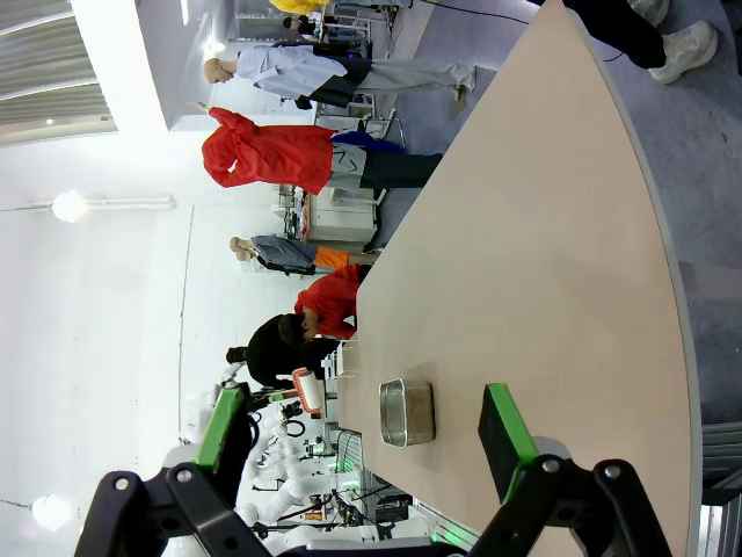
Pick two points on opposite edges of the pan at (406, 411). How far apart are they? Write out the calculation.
Physical size ≈ 12.0 cm
Edge pixels: (405, 378), (409, 446)
Size in pixels = √((409 − 405)² + (446 − 378)²) = 68 px
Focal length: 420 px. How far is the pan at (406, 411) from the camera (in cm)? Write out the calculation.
Depth = focal length × physical size ÷ size in pixels = 420 × 12.0 ÷ 68 = 74.1 cm
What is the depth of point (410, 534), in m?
1.023
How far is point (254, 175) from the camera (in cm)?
263.6
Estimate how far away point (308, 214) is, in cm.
483.7
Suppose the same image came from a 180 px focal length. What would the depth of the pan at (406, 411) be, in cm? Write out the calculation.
Depth = focal length × physical size ÷ size in pixels = 180 × 12.0 ÷ 68 = 31.8 cm
